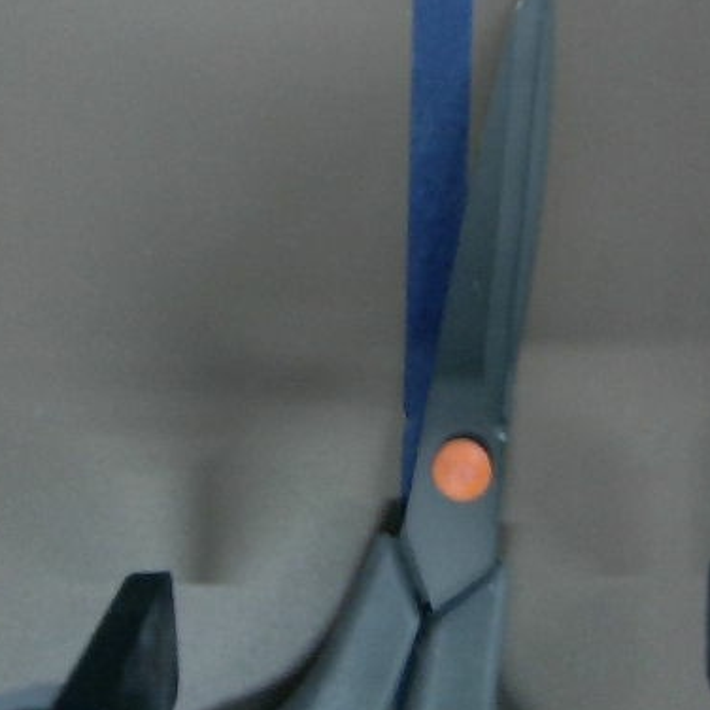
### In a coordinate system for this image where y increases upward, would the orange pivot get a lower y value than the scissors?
Yes.

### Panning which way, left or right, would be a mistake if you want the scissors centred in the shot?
Left.

